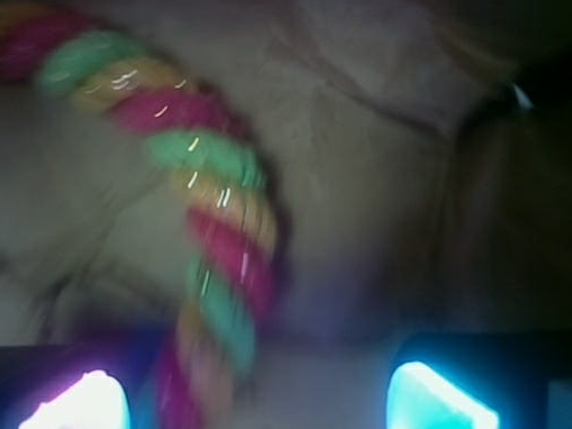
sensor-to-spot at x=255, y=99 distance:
99mm
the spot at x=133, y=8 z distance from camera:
88mm
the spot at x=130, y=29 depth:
89mm
